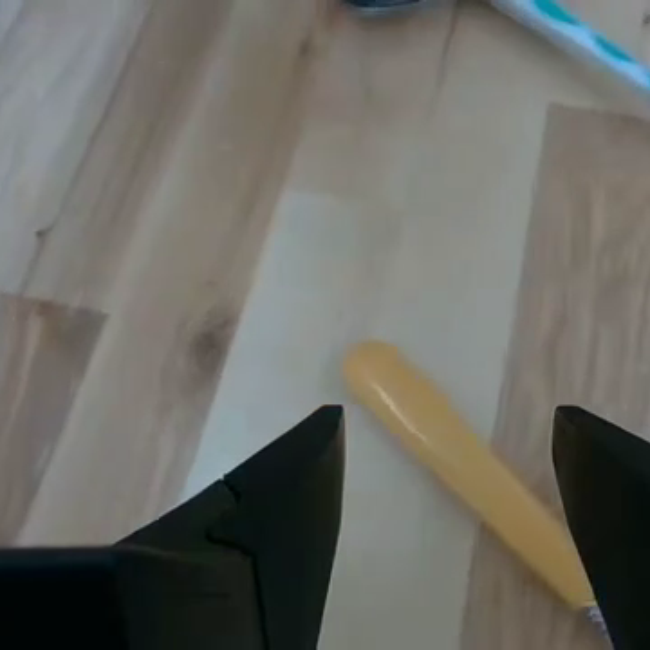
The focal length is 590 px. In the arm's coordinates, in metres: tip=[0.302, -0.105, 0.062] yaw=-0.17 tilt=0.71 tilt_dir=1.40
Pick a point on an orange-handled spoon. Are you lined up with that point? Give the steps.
Orange-handled spoon: at (466, 473)
Where the gripper would land if it went straight down: (432, 475)
Offset right in the picture ≈ 0.009 m
Offset up in the picture ≈ 0.000 m
Picture right, in the arm's axes = (cos(yaw), sin(yaw)) = (cos(-0.17), sin(-0.17)) = (0.986, -0.169)
Picture up, in the arm's axes = (-sin(yaw), cos(yaw)) = (0.169, 0.986)
Move = offset right × picture right + offset up × picture up = 0.009 × (0.986, -0.169) + 0.000 × (0.169, 0.986) = (0.009, -0.002) m
Target = tip + move = (0.302, -0.105) + (0.009, -0.002) = (0.311, -0.107) m
Length of the move = √(0.009² + (-0.002)²) = 0.009 m
Lined up (within 0.02 m)? 0.009 < 0.02, so yes
